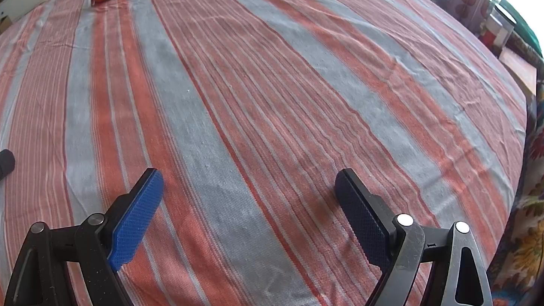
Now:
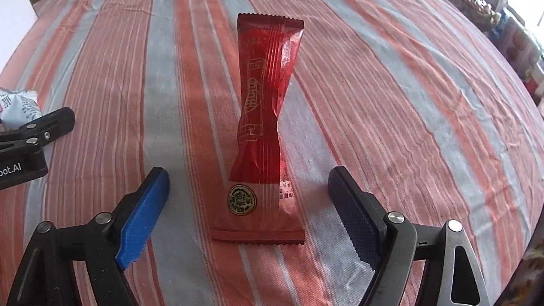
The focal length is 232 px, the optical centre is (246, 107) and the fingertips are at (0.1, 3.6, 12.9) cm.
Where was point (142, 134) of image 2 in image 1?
[65, 164]
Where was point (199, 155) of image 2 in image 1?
[108, 176]
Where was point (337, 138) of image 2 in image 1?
[235, 138]
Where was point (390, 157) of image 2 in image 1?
[301, 148]
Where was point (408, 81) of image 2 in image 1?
[324, 61]
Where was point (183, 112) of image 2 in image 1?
[95, 137]
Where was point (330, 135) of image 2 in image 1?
[228, 136]
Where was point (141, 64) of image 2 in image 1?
[63, 98]
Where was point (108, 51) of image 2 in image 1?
[38, 91]
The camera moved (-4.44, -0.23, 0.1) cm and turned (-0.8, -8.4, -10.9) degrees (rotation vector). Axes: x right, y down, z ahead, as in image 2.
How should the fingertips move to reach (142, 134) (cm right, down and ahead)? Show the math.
In image 1: (65, 164)
Lens distortion: too large to triangulate
Depth by eye ≈ 13.6 cm
Right of the camera ≈ -6.6 cm
Down from the camera ≈ 1.7 cm
From the fingertips = (right, down, depth) - fingertips = (-6.6, 1.7, 13.6) - (0.1, 3.6, 12.9) = (-6.7, -1.9, 0.7) cm
Between the fingers? no
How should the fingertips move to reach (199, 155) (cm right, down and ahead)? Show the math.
In image 1: (108, 176)
Lens distortion: too large to triangulate
Depth by eye ≈ 12.8 cm
Right of the camera = (x - centre x) · depth / focal length = (199 - 246) · 12.8 / 232 = -2.6 cm
Down from the camera = (y - centre y) · depth / focal length = (155 - 107) · 12.8 / 232 = 2.6 cm
From the fingertips = (right, down, depth) - fingertips = (-2.6, 2.6, 12.8) - (0.1, 3.6, 12.9) = (-2.7, -1.0, -0.1) cm
Between the fingers? maybe
